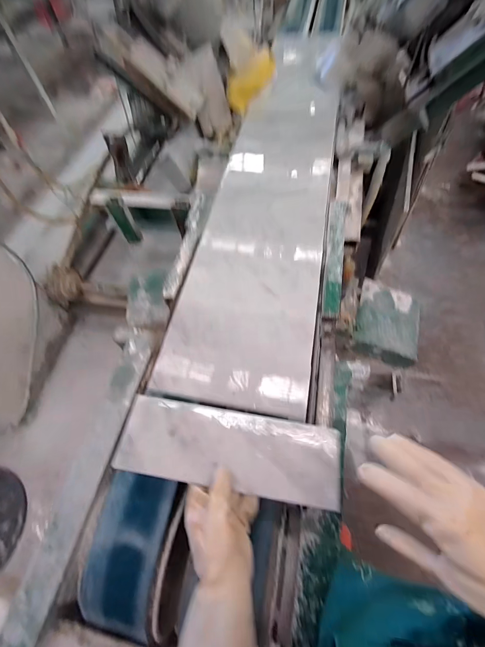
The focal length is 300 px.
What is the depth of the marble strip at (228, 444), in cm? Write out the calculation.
Edges: (123, 431), (340, 473)
Actual span ≈ 31.2 cm
Span in pixels = √((340 − 123)² + (473 − 431)²) = 221 px
Depth = focal length × actual span / span in pixels = 300 × 31.2 / 221 = 42.4 cm
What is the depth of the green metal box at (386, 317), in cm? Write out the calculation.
Edges: (385, 285), (385, 363)
Actual span ≈ 27.5 cm
Span in pixels = 363 − 285 = 78 px
Depth = focal length × actual span / span in pixels = 300 × 27.5 / 78 = 105.8 cm
